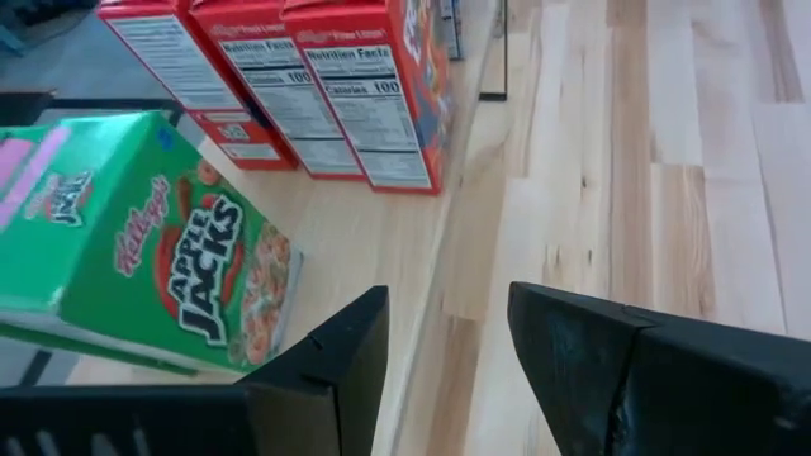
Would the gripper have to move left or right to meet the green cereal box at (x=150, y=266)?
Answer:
For the green cereal box at (x=150, y=266), it's left.
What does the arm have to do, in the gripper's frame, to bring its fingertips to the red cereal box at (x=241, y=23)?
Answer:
You'd move 8.0 centimeters to the left, 7.9 centimeters up and 9.1 centimeters forward.
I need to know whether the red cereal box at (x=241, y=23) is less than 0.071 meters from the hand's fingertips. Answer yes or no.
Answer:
no
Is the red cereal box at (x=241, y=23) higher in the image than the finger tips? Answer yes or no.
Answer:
Yes.
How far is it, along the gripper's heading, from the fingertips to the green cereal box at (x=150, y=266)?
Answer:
About 4.0 centimeters, forward only.
